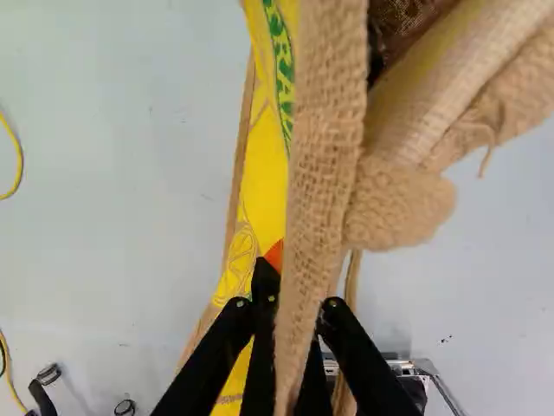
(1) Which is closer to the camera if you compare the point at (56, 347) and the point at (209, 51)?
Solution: The point at (209, 51).
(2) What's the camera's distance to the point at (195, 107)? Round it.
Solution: 0.61 m.
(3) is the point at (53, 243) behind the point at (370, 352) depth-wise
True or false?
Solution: True.
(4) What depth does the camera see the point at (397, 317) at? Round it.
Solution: 0.68 m.
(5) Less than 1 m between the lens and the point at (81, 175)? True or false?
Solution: True.
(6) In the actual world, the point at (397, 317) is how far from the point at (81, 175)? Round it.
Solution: 1.15 m.
